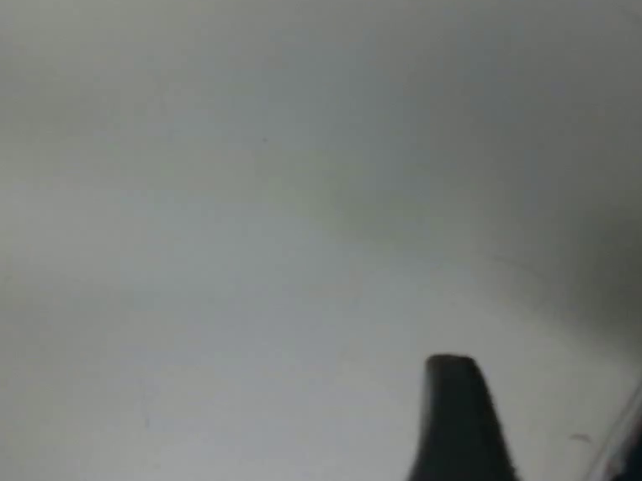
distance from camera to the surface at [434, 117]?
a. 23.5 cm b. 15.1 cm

b.

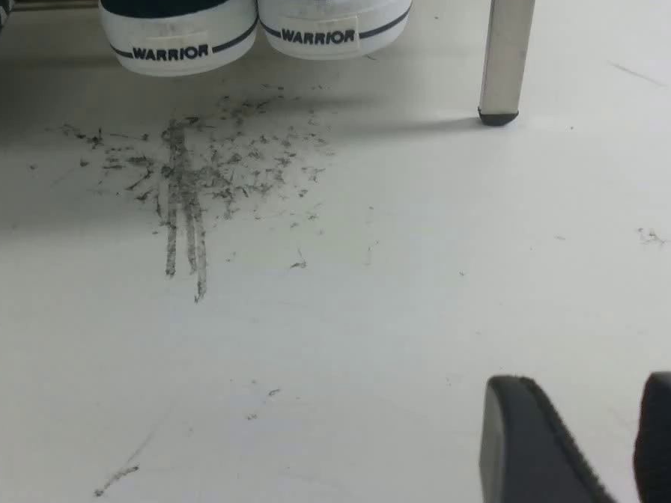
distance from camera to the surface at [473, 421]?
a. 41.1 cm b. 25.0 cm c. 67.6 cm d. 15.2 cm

b.

